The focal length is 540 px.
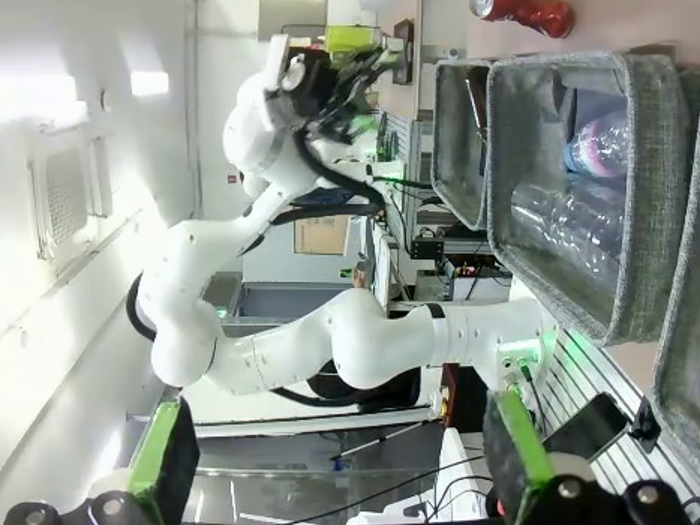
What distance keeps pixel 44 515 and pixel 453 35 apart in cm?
242.2

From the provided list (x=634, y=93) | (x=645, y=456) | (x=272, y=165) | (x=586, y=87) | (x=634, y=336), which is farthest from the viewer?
(x=272, y=165)

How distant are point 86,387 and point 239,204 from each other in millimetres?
3095

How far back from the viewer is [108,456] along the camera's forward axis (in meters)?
3.174

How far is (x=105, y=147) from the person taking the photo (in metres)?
3.471

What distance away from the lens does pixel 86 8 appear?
3.028m

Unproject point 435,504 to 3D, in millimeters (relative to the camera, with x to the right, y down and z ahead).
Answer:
(213, 589, 1219)

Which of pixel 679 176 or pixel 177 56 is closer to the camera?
pixel 679 176

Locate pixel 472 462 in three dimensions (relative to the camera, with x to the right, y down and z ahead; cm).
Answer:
(26.7, 42.9, 109.0)

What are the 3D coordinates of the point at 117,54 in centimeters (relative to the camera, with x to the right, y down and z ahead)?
(-174.5, -158.0, 362.5)

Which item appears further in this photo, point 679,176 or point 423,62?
point 423,62

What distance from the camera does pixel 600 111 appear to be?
1.695 feet

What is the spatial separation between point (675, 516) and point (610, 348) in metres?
0.474

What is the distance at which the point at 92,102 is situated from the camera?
3.229 meters

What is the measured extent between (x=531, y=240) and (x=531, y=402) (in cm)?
47.2

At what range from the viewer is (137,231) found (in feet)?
13.304

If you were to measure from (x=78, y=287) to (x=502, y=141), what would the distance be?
2.993m

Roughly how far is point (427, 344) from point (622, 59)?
29.01 inches

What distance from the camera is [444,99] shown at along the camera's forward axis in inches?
35.08

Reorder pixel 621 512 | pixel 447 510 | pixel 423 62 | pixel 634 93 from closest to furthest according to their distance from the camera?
pixel 621 512
pixel 634 93
pixel 447 510
pixel 423 62

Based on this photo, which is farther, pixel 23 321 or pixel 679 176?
pixel 23 321

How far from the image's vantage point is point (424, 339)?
0.994 m

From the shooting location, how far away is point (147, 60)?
14.071 ft
